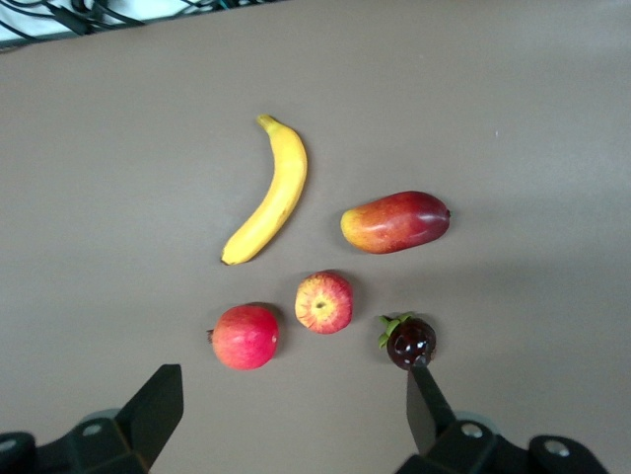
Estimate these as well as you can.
the red fruit at (245, 338) to the banana at (271, 192) dist (meters):
0.17
